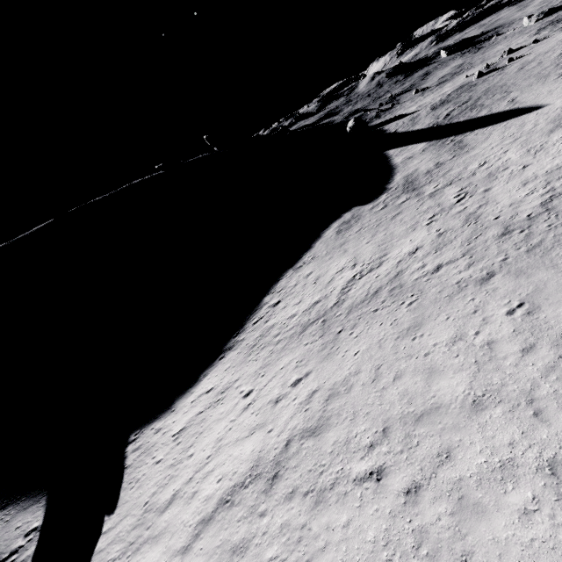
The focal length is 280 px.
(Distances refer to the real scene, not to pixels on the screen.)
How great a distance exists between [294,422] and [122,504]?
404 inches

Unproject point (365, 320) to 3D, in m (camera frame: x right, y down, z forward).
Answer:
(4.54, 2.14, 15.06)

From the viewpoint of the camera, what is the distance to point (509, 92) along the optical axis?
34312 mm

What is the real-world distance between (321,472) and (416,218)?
1926cm

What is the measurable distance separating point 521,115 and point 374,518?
3790 centimetres

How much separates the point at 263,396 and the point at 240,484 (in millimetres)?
4320

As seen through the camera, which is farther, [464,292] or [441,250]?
[441,250]

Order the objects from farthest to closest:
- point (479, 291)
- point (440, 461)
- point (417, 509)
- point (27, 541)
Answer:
point (27, 541) → point (479, 291) → point (440, 461) → point (417, 509)

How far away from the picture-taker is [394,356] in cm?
1189

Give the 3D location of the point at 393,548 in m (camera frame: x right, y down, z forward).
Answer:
(2.78, 6.58, 6.91)

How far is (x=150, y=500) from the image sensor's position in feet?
44.2

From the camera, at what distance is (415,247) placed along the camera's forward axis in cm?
1842

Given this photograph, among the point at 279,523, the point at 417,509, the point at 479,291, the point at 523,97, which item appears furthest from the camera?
the point at 523,97

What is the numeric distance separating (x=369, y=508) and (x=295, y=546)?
2.51 m

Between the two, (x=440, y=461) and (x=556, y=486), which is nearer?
(x=556, y=486)

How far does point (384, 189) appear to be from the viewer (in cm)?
3253

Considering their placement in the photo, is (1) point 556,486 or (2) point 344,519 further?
(2) point 344,519

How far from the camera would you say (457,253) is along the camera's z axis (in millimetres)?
15461

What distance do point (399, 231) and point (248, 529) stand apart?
20.1 metres

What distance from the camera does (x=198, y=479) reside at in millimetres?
12859

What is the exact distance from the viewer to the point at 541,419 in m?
7.36

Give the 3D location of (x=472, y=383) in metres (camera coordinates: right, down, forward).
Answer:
(6.24, 3.32, 9.13)

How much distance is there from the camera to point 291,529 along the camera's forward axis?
8.73m
